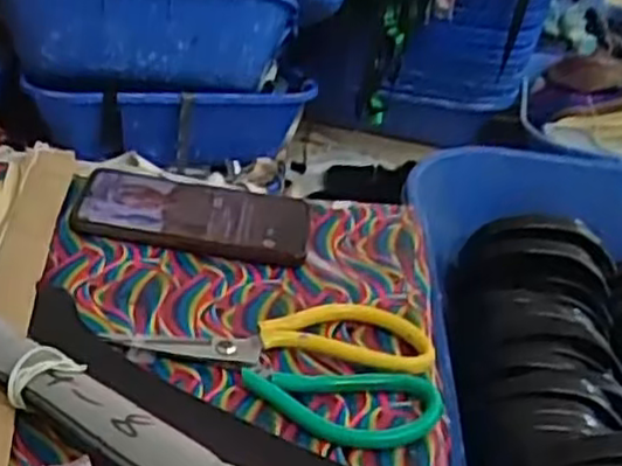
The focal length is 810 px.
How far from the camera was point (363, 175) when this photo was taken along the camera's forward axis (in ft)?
7.839

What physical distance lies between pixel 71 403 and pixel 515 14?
84.72 inches

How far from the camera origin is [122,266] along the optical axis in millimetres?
529

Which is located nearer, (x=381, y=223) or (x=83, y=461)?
(x=83, y=461)

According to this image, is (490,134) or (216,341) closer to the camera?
(216,341)

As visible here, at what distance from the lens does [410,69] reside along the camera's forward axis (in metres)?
2.339

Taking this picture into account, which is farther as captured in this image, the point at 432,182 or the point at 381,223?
the point at 432,182

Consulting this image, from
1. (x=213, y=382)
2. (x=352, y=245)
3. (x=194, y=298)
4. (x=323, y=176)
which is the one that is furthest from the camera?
(x=323, y=176)

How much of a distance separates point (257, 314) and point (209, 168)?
4.210 feet

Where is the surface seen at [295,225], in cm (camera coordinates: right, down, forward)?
(-1.2, -0.4, 59.1)

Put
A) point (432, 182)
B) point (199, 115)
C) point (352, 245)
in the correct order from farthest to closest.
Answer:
point (199, 115), point (432, 182), point (352, 245)

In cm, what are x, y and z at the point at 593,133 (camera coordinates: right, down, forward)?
(78.8, -27.2, 250.7)

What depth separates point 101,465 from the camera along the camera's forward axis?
14.86 inches

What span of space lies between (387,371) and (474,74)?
79.63 inches

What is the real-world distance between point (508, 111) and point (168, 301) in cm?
234.6

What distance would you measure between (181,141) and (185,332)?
4.132 ft

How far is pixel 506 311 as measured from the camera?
0.802m

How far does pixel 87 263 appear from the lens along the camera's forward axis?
52.1cm

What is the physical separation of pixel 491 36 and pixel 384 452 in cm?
206.0

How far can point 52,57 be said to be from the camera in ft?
5.582

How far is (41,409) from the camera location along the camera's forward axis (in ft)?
1.278

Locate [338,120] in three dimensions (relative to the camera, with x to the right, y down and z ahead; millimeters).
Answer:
(70, -312, 2386)

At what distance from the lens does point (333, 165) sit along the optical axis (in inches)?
92.25
